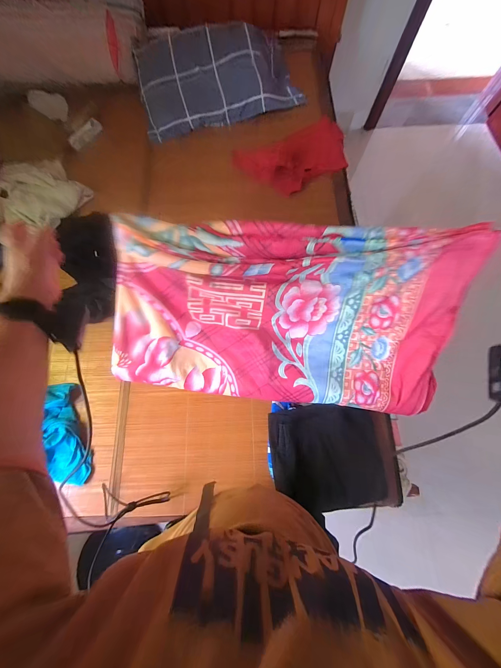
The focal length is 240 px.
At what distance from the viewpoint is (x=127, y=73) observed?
2.897 ft

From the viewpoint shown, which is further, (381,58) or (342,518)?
(381,58)

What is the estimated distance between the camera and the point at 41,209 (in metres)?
0.753

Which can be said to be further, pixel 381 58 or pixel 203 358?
pixel 381 58

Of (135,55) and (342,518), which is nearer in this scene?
(342,518)

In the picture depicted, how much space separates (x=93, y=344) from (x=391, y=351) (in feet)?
2.655

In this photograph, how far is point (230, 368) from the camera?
62.3cm

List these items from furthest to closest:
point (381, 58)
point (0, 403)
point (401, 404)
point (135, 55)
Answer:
point (381, 58) > point (135, 55) > point (401, 404) > point (0, 403)

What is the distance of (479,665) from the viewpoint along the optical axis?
172mm

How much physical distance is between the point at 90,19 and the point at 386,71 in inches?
53.90

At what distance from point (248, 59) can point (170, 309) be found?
3.133 feet

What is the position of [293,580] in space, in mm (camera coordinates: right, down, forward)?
(39, 219, 209)

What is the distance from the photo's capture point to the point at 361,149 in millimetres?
1645

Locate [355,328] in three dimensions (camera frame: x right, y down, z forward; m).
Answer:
(0.253, -0.014, 0.569)

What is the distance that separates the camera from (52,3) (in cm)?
79.4

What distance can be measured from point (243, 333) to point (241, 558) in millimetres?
429

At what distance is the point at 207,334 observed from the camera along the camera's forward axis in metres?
0.622

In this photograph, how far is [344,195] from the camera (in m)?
0.826

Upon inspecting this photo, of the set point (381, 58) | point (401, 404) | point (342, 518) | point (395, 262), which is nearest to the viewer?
point (395, 262)

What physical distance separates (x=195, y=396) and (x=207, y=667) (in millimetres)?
542

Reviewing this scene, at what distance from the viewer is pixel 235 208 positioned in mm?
867

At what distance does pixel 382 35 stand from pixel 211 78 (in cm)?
102.0

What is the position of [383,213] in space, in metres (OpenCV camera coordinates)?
(0.967, -0.877, 1.711)
